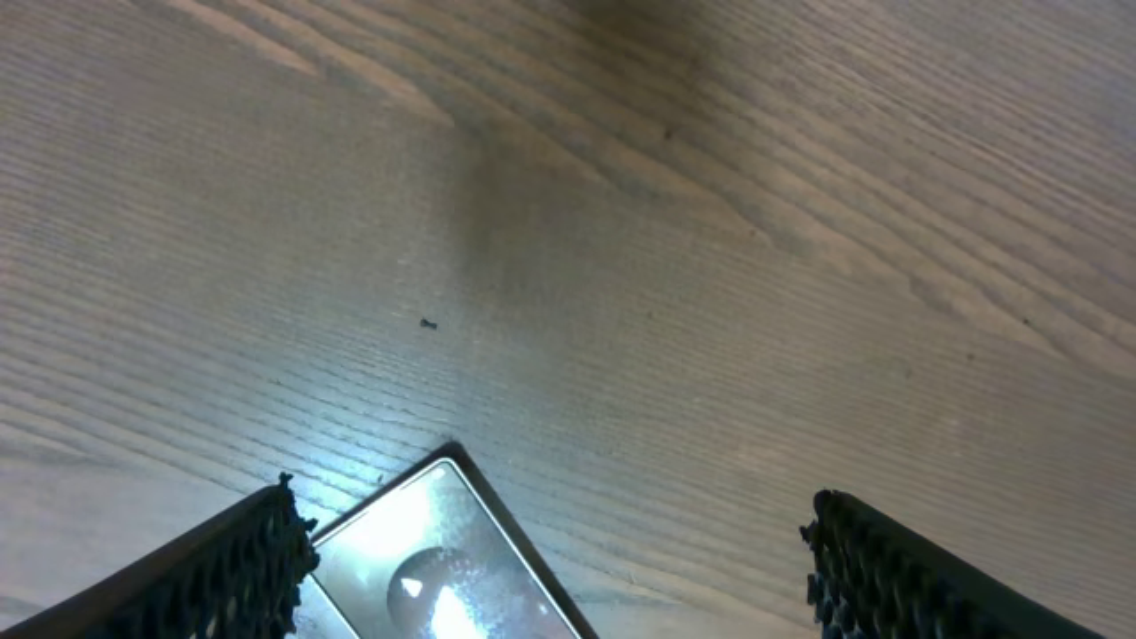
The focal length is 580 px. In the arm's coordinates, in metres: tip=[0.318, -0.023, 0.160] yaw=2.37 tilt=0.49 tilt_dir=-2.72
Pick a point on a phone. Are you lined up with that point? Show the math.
Phone: pixel (432, 574)
Spot straight below the gripper: (497, 393)
Gap right in the picture ≈ -0.029 m
Gap up in the picture ≈ -0.081 m
Picture right, in the arm's axes = (cos(yaw), sin(yaw)) = (cos(2.37), sin(2.37)) = (-0.717, 0.697)
Picture up, in the arm's axes = (-sin(yaw), cos(yaw)) = (-0.697, -0.717)
Move = gap right × picture right + gap up × picture up = -0.029 × (-0.717, 0.697) + (-0.081) × (-0.697, -0.717) = (0.077, 0.038) m
New position = tip + move = (0.318, -0.023) + (0.077, 0.038) = (0.395, 0.015) m
Length of the move = √(0.077² + 0.038²) = 0.086 m
Lined up (within 0.02 m)? 0.086 ≥ 0.02, so no
